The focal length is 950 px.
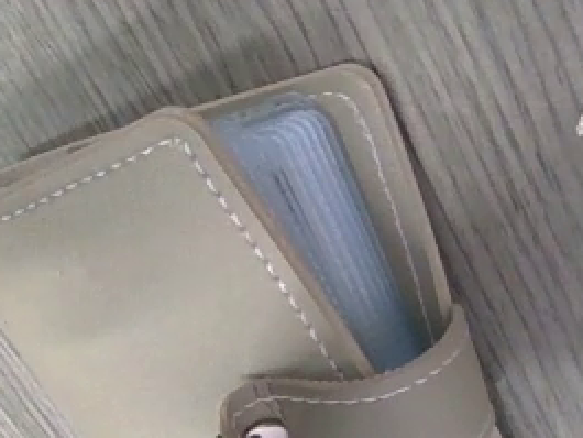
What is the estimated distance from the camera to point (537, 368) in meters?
0.156

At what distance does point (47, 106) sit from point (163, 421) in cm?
5.7

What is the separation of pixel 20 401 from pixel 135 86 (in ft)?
0.300

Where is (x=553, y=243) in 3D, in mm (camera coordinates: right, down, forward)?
(39, 4, 143)

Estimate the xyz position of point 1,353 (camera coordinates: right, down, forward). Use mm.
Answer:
(-64, 30, 206)

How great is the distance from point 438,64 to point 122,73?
5.2 centimetres

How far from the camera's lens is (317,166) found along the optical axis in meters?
0.139

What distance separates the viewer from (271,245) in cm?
12.9

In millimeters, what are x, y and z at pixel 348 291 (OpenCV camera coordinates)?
(8, 11, 140)

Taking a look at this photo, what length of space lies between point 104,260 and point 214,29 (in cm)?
3.8

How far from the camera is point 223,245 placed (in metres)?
0.131

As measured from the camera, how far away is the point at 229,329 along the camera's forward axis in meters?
0.139

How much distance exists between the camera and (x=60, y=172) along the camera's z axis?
0.443 feet

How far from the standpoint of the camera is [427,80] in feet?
0.453

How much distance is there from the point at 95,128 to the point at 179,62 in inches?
0.88

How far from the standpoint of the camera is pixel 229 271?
0.438ft

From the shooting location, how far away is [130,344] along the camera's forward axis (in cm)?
14.8
